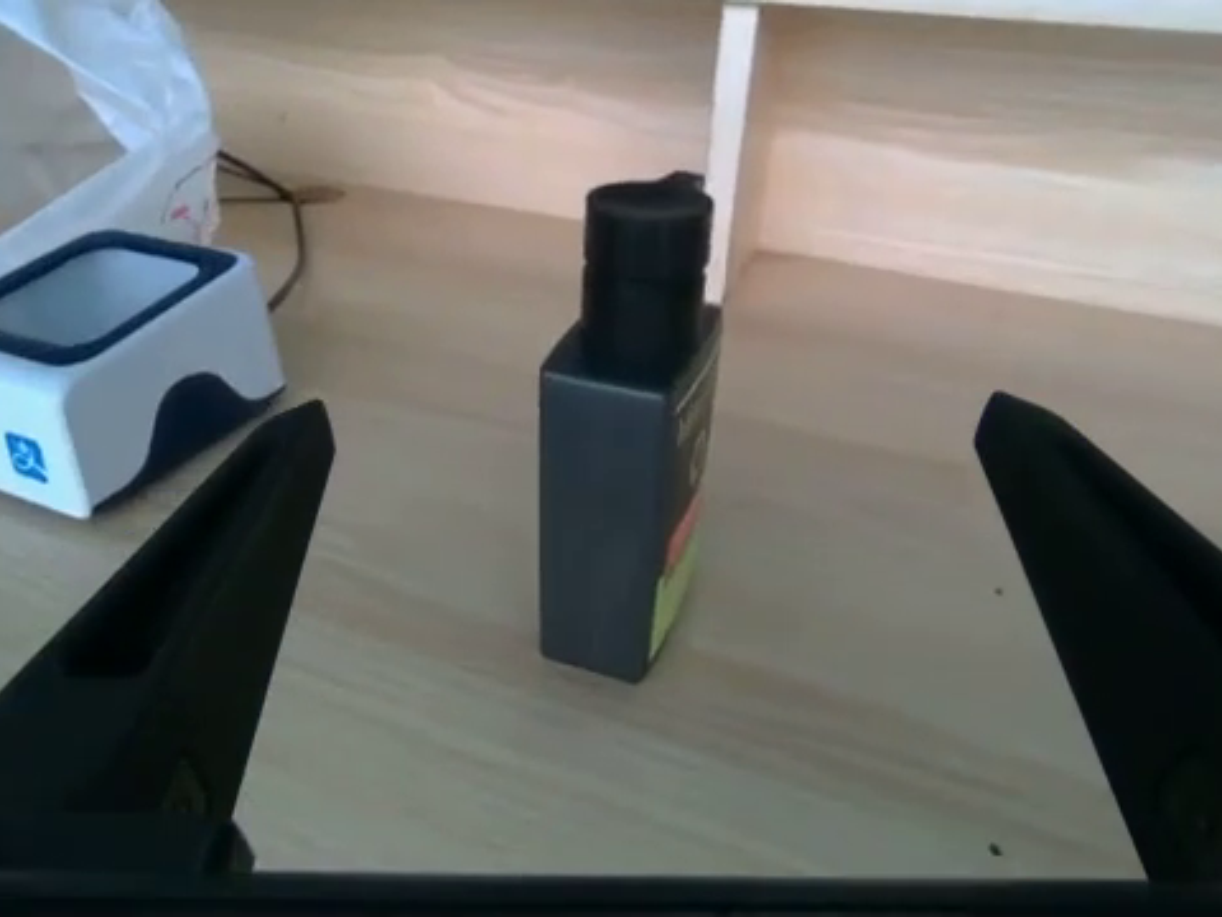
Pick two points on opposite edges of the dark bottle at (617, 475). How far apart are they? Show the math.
Real span: about 14.3 cm
Edges: (595, 672), (651, 181)
Span in the image = sqrt((651 - 595)^2 + (672 - 181)^2) = 494 px
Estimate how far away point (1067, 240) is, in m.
0.497
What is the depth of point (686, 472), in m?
0.230
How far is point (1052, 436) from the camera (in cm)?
10.7
